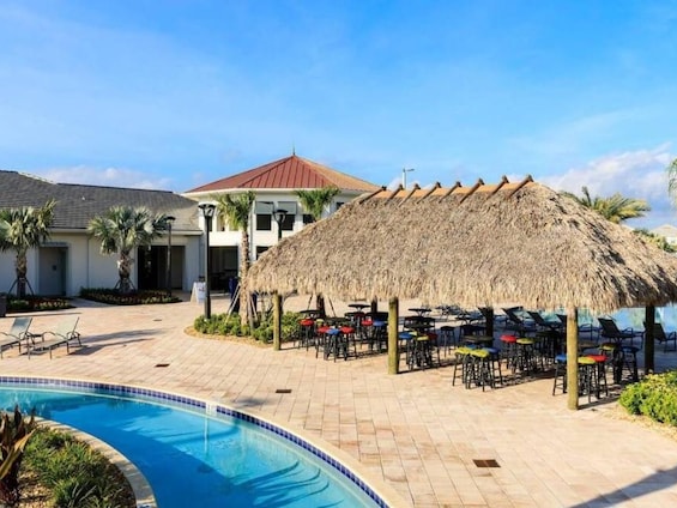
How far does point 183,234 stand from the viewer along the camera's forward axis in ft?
112

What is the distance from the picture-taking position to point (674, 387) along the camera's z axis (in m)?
10.1

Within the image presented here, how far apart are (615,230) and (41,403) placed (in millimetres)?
12650

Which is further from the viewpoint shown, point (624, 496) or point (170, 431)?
point (170, 431)

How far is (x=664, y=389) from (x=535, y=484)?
422 cm

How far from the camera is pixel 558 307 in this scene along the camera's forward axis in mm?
10628

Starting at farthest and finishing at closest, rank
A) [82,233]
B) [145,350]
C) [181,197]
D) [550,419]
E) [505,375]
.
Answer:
[181,197], [82,233], [145,350], [505,375], [550,419]

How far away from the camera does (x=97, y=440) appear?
890 cm

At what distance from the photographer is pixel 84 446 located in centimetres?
850

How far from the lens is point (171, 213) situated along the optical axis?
36879 millimetres

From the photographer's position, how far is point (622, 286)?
10.3 meters

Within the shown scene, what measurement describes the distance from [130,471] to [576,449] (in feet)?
20.3

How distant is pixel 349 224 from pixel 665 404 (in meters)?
8.40

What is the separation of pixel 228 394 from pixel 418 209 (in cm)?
648

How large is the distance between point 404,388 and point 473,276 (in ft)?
8.84

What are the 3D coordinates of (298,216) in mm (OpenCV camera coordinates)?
(-2257, -2158, 33741)

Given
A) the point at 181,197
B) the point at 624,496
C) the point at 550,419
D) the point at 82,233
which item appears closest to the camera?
the point at 624,496

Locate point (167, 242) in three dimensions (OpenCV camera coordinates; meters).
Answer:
(-9.97, -0.66, 34.44)

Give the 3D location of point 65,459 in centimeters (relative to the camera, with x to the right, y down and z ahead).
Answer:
(-348, 262, 755)

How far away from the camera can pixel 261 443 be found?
9.54m

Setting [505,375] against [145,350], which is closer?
[505,375]

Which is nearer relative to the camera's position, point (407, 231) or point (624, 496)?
point (624, 496)

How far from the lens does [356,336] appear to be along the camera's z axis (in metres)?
17.8
